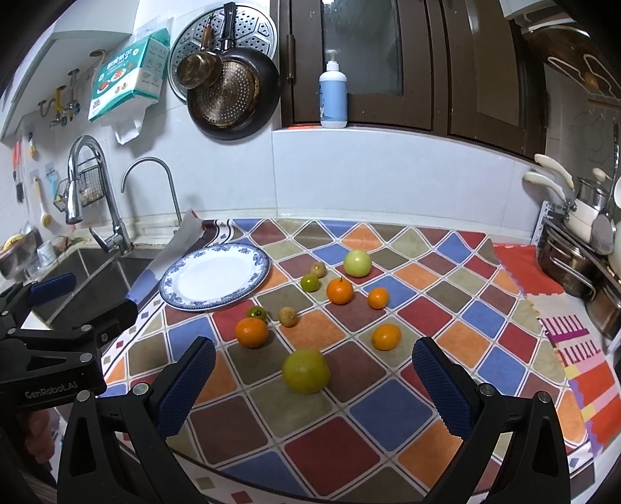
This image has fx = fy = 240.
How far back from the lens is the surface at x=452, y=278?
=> 41 centimetres
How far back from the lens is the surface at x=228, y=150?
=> 49 centimetres
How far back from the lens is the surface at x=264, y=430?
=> 20 centimetres
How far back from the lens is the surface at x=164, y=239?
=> 60 centimetres
